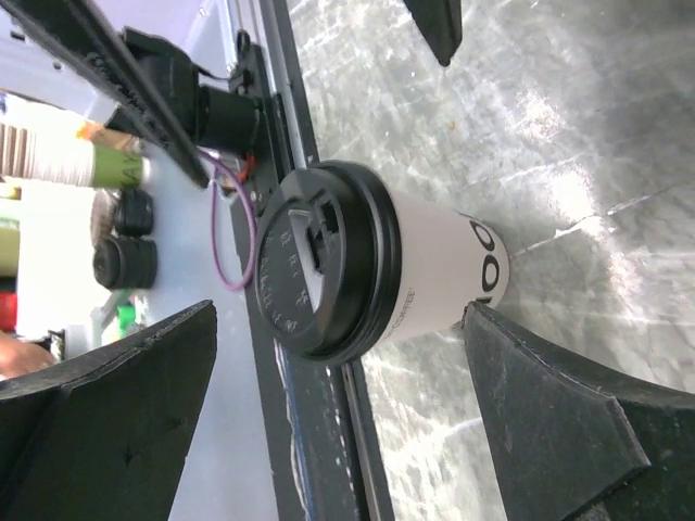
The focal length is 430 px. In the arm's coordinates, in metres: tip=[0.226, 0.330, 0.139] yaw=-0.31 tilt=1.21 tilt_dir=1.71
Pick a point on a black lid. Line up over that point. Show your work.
Black lid: at (319, 261)
Going straight down, the gripper lands at: (369, 311)
Gap right in the image ≈ -0.021 m
Gap up in the image ≈ 0.020 m
Image right, in the arm's axes = (cos(yaw), sin(yaw)) = (cos(-0.31), sin(-0.31)) = (0.952, -0.305)
Image up, in the arm's axes = (-sin(yaw), cos(yaw)) = (0.305, 0.952)
Move = gap right × image right + gap up × image up = -0.021 × (0.952, -0.305) + 0.020 × (0.305, 0.952) = (-0.014, 0.025) m
Goal = tip + move = (0.226, 0.330) + (-0.014, 0.025) = (0.212, 0.355) m
Distance to move = √((-0.014)² + 0.025²) = 0.029 m
Lined up to begin with (within 0.02 m)? 0.029 ≥ 0.02, so no
